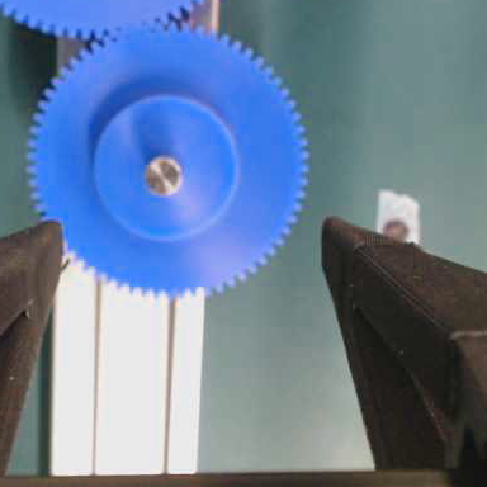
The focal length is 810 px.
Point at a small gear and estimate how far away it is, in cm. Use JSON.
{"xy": [168, 160], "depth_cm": 27.0}
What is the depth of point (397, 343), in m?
0.12
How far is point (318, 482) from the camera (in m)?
0.08
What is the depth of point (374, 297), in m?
0.13
